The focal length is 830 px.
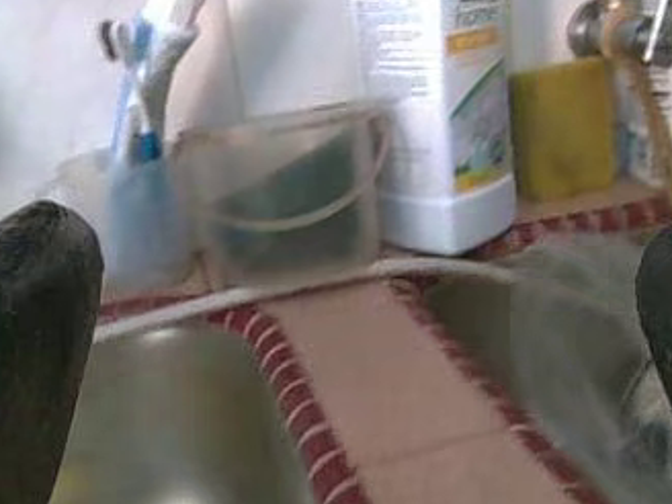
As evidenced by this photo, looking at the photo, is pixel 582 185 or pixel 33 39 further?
pixel 582 185

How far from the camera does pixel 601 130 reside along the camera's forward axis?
1.872ft

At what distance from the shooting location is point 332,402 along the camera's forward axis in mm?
358

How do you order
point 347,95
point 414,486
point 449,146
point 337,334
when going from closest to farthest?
point 414,486 → point 337,334 → point 449,146 → point 347,95

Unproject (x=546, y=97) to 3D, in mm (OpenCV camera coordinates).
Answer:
(140, -104, 551)

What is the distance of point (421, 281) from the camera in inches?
18.93

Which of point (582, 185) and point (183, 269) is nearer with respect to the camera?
point (183, 269)

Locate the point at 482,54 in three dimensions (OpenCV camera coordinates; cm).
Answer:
(8.4, -11.5, 47.2)

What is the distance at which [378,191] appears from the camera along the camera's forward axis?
0.502m

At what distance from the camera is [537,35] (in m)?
0.572

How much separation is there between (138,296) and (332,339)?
142 millimetres

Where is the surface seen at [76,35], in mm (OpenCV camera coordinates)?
(-160, -134, 496)

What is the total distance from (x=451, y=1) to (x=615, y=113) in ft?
0.650

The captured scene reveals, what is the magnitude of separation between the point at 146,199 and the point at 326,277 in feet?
0.376

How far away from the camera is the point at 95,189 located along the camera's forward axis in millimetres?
468

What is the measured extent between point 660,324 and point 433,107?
1.242 ft

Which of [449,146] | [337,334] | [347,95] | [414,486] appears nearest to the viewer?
[414,486]

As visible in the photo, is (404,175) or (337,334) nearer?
(337,334)

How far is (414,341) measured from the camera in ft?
1.313

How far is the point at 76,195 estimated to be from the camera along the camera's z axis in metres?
0.476

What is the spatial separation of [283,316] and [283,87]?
0.561ft

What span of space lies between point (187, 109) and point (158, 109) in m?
0.067

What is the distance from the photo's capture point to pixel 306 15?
527mm
